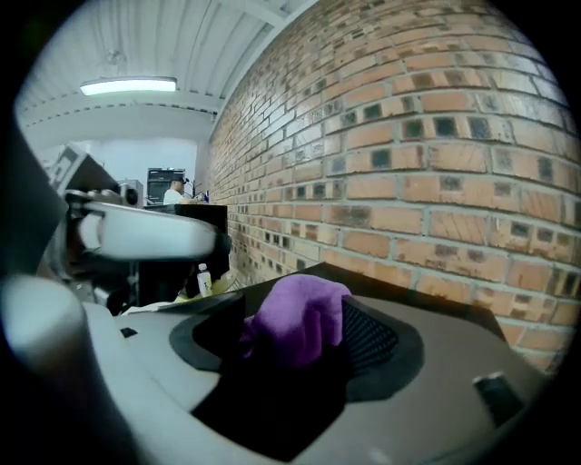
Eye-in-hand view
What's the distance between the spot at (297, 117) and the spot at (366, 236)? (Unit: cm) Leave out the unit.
46.3
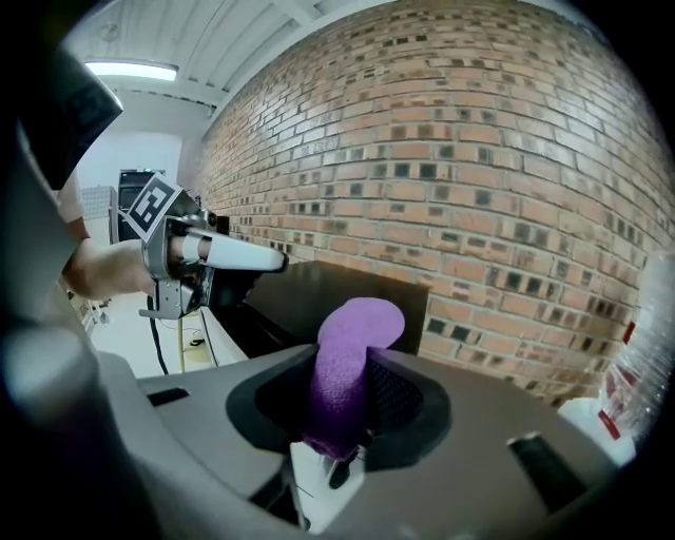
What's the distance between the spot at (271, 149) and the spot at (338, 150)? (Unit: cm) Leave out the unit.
44.5
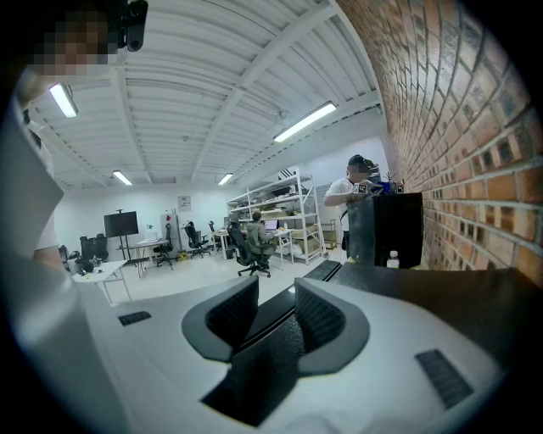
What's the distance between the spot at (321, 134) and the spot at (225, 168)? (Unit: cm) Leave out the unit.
327.3
